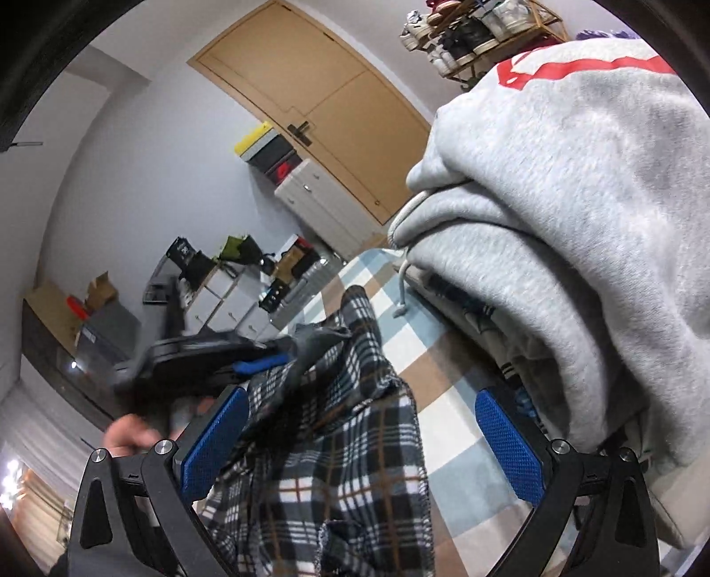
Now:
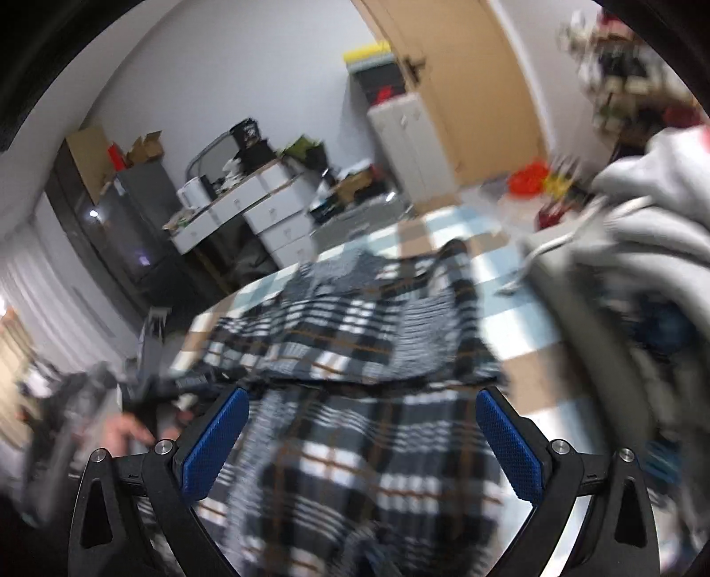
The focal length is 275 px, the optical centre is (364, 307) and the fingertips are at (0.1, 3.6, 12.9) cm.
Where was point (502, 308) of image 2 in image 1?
[401, 325]
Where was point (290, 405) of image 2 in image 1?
[268, 462]
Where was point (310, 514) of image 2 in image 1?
[291, 531]
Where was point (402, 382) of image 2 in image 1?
[335, 415]
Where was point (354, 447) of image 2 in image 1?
[311, 473]
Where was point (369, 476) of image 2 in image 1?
[327, 490]
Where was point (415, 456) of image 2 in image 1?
[351, 465]
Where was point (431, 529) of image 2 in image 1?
[374, 514]
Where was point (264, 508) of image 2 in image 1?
[265, 536]
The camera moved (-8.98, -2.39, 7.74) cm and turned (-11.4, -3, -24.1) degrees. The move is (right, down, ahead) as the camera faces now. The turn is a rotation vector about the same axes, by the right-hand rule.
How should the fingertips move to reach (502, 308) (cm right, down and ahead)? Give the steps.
In image 1: (401, 325)
Lens distortion: too large to triangulate
Depth by eye ≈ 28.0 cm
Right of the camera ≈ 15.5 cm
Down from the camera ≈ 0.1 cm
From the fingertips = (right, down, depth) - fingertips = (15.5, 0.1, 28.0) - (0.1, 3.6, 12.9) = (15.4, -3.5, 15.1) cm
If I closed now, would that point be between the fingertips? no
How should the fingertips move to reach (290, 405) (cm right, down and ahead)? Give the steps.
In image 1: (268, 462)
Lens distortion: too large to triangulate
Depth by eye ≈ 25.2 cm
Right of the camera ≈ -7.3 cm
Down from the camera ≈ 9.6 cm
From the fingertips = (right, down, depth) - fingertips = (-7.3, 9.6, 25.2) - (0.1, 3.6, 12.9) = (-7.4, 6.0, 12.3) cm
If I closed now, would that point be between the fingertips? no
